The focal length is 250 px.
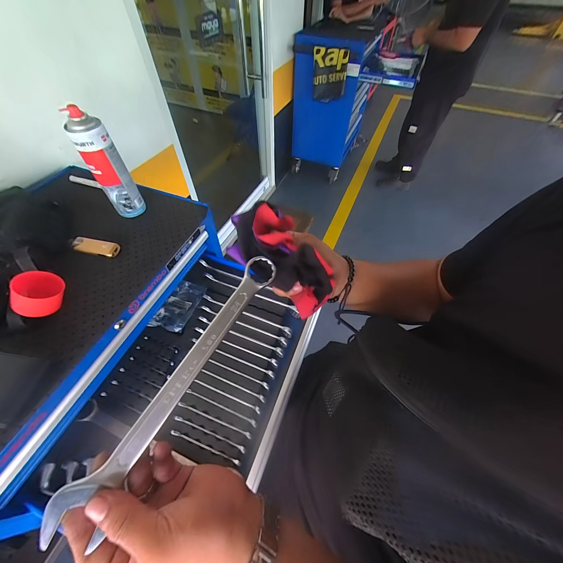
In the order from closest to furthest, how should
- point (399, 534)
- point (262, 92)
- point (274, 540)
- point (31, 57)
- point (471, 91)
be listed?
point (399, 534), point (274, 540), point (31, 57), point (262, 92), point (471, 91)

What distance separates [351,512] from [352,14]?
216.6 cm

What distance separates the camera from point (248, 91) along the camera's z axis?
1.694 metres

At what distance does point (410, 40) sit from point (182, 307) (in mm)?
1912

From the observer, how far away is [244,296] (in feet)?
0.852

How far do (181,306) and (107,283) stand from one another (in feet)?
0.596

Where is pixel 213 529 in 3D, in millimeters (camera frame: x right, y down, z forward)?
(-50, 184, 182)

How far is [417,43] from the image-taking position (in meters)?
1.462

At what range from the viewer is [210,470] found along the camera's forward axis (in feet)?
0.789

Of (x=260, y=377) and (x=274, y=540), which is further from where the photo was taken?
(x=260, y=377)

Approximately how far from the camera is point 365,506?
16.2 centimetres

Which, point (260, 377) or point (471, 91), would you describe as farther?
point (471, 91)

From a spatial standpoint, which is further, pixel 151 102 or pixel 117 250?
pixel 151 102

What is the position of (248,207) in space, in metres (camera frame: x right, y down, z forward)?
(-0.252, -0.563, 1.864)

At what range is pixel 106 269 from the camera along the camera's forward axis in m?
0.504

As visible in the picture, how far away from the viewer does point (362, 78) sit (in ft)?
5.397

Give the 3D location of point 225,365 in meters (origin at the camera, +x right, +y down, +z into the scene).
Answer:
(-0.126, 0.189, 0.552)

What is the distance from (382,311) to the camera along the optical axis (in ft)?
1.235

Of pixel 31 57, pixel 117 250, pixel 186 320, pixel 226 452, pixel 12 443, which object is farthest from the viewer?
pixel 31 57

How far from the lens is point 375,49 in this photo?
162.2 centimetres

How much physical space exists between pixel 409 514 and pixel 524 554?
50 millimetres

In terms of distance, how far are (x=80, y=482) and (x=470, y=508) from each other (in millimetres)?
260

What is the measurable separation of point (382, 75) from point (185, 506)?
206.1 centimetres
